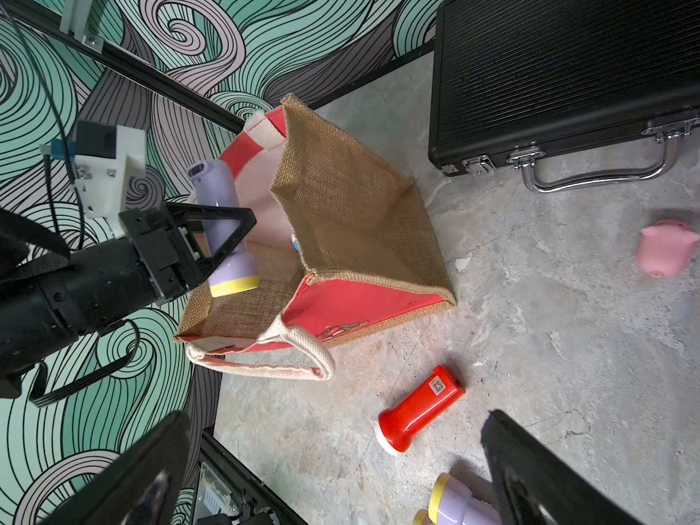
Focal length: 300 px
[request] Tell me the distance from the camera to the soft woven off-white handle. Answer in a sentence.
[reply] The soft woven off-white handle has a depth from the camera of 0.240 m.
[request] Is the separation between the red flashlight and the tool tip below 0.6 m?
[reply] yep
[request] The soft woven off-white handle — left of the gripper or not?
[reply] yep
